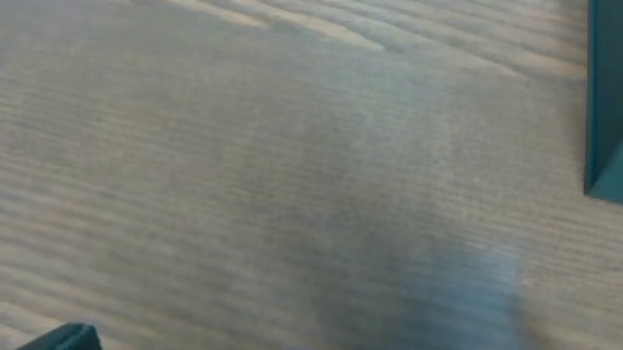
* **the spot at 511,276 depth value (mm):** 233
* **the spot at 100,21 camera depth (mm):** 313
* **the spot at 253,264 observed depth (mm):** 236
* **the spot at 158,90 distance from lens (mm):** 287
* **the spot at 12,317 depth estimate (mm):** 224
* **the spot at 111,251 observed depth (mm):** 239
* **camera range to the spot at 116,107 (mm):** 280
* **range the spot at 253,264 to the spot at 116,107 (mm):** 101
